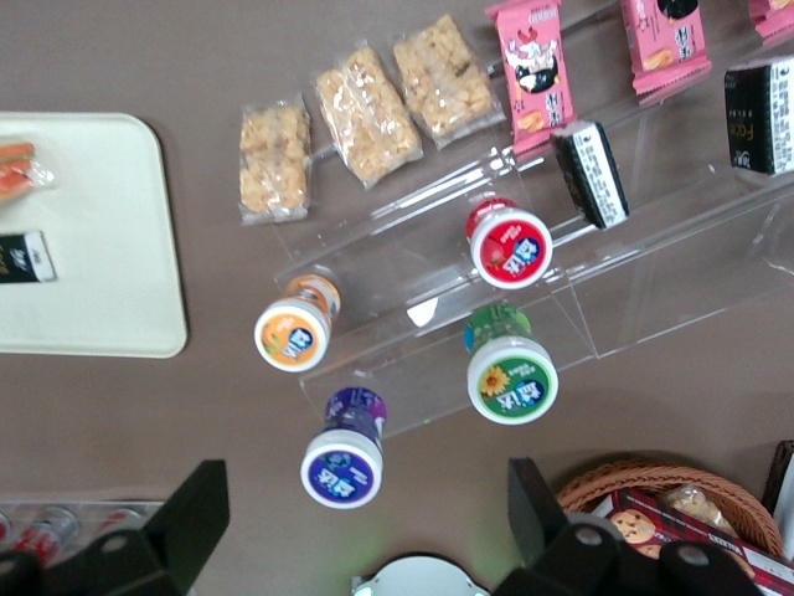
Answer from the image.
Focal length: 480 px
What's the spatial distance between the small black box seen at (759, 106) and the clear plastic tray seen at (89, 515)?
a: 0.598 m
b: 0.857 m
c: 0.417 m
b
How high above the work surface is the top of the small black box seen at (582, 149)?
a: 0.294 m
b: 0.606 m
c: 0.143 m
c
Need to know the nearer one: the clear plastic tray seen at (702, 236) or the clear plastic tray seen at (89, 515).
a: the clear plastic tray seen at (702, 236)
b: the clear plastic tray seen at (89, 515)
a
